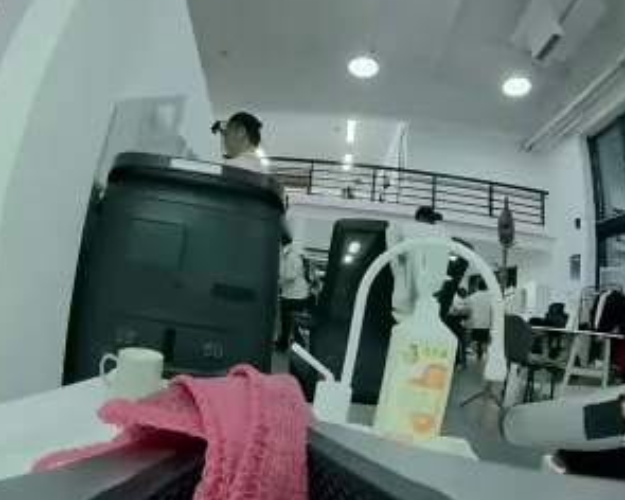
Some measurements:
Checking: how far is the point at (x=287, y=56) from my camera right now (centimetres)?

493.4 cm.

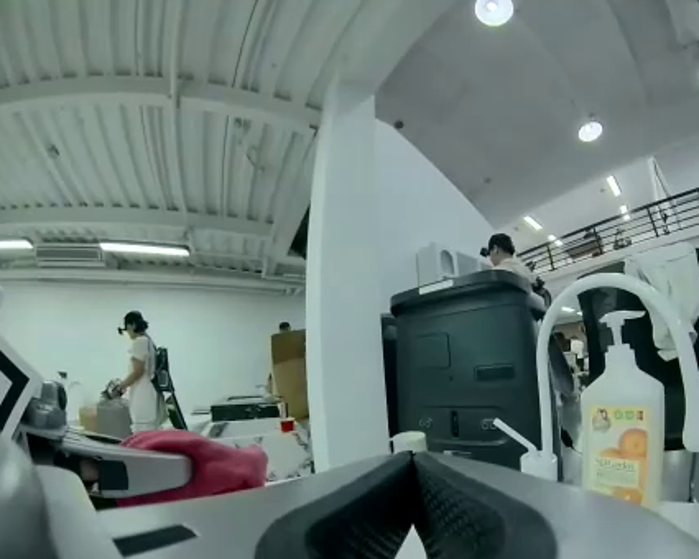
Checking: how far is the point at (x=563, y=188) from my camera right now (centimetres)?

402.5 cm.

